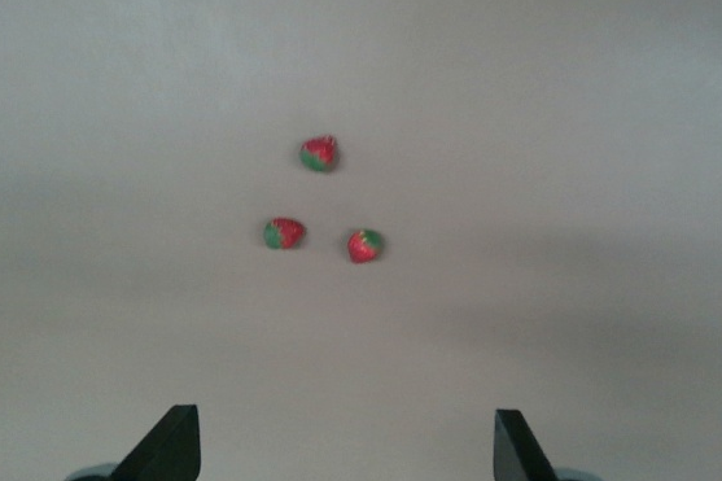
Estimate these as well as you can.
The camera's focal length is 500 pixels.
Query: How far should I advance the hand so its fingertips are level with the small red strawberry at pixel 284,232, in centimeters?
Result: 32.6
Query: Tell me how to nudge the arm so it's aiming right at the small red strawberry at pixel 284,232. (in centimeters) Use signs: + is right and down.
Result: [-8.2, -2.5]
